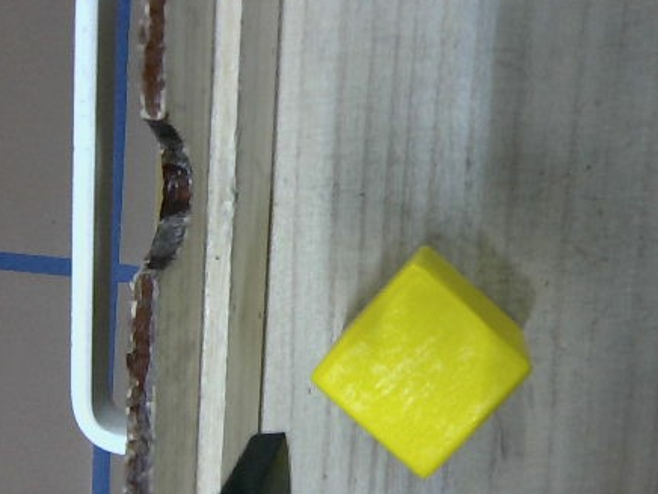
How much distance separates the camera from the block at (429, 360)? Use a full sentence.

Looking through the camera, the block at (429, 360) is about 207 mm away.

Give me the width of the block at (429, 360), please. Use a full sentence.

The block at (429, 360) is approximately 49 mm in width.

